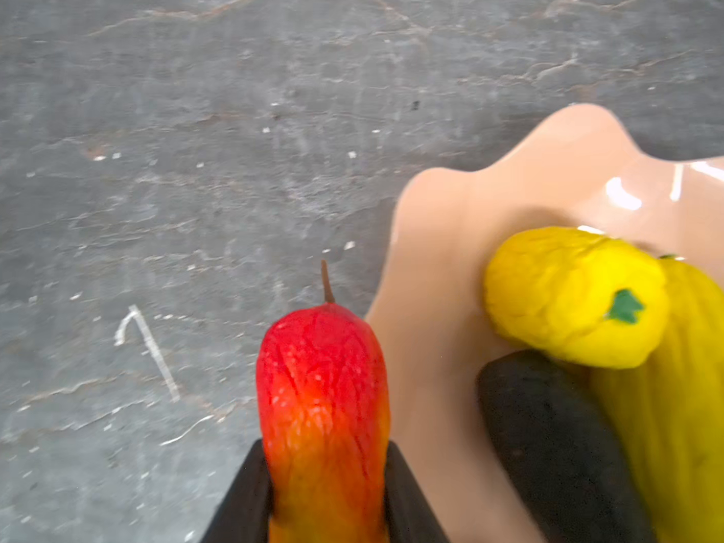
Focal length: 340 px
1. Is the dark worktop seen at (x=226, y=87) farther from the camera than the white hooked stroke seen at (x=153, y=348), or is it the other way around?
Farther: the dark worktop
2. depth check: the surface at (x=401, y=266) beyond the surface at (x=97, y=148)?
nope
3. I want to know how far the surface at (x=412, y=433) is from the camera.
Roughly 6.9 inches.
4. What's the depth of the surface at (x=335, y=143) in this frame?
It's 10.2 inches away.
